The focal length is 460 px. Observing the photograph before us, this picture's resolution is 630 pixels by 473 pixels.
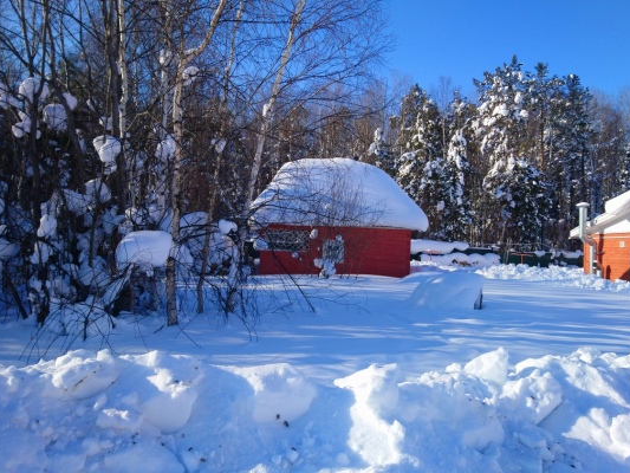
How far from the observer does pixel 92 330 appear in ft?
19.2

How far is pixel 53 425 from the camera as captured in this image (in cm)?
289

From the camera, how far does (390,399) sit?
3.18 m

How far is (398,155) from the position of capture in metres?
35.7

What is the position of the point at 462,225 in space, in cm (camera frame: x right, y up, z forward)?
(1046, 80, 3206)

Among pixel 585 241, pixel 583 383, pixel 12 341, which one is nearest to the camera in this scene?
pixel 583 383

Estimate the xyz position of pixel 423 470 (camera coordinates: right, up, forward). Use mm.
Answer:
(658, -1409, 2747)

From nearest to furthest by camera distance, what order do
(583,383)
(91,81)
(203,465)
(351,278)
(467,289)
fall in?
(203,465) < (583,383) < (91,81) < (467,289) < (351,278)

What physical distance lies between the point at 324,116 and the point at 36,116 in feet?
13.0

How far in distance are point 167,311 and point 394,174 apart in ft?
95.9

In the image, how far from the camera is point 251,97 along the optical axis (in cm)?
686

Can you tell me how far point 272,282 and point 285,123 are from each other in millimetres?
2972

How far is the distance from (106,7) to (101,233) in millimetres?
3109

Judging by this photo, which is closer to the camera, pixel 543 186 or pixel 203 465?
pixel 203 465

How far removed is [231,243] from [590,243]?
20558 mm

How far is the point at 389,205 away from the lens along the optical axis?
56.9ft

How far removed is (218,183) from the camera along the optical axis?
22.2ft

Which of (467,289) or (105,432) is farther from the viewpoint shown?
(467,289)

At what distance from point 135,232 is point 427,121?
29915 mm

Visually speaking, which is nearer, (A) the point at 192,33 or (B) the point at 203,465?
(B) the point at 203,465

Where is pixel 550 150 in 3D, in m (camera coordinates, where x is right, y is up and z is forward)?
(18.95, 6.90, 36.24)

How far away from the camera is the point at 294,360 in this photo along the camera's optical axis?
491 cm

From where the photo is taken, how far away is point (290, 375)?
344cm
